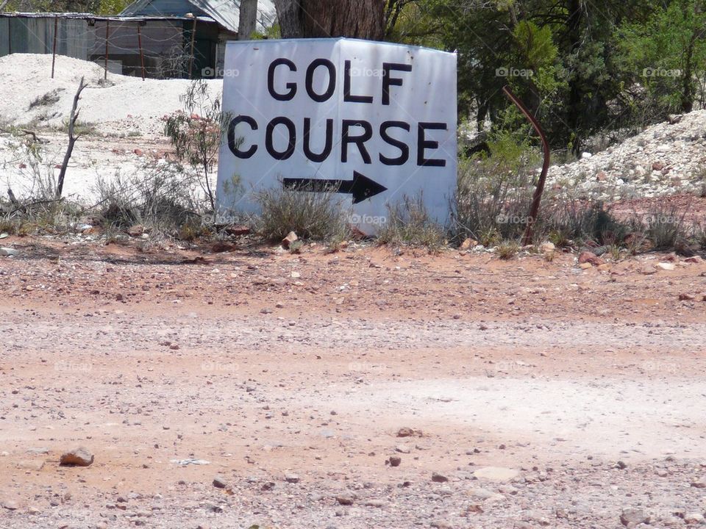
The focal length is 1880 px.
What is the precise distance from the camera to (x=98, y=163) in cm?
2980

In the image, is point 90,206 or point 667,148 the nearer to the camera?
point 90,206

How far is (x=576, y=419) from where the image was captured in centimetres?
858

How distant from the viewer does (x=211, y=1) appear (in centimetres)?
7369

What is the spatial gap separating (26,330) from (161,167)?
9162 mm

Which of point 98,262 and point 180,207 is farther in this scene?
point 180,207

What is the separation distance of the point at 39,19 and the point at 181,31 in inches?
221

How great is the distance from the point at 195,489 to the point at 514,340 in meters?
4.94

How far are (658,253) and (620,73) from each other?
19.4 meters

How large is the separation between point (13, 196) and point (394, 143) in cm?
399

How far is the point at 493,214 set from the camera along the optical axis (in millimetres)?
19016

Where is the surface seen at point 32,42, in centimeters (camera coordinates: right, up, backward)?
(-1197, 828, -7006)

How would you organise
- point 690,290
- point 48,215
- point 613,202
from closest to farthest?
point 690,290 → point 48,215 → point 613,202

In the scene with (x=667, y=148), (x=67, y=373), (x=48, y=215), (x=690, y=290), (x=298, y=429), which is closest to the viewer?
(x=298, y=429)

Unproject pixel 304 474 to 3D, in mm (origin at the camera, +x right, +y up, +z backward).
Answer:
(-189, -825, -7344)

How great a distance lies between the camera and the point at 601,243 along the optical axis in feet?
59.8

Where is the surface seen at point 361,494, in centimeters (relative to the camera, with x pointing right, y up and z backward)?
(3, -86, -700)

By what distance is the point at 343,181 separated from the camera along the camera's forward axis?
62.6 feet

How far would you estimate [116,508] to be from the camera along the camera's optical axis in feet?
22.0

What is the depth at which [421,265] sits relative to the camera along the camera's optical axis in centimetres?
1673

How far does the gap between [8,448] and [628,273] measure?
901 centimetres

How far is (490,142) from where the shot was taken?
28.7 meters

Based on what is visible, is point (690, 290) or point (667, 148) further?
point (667, 148)
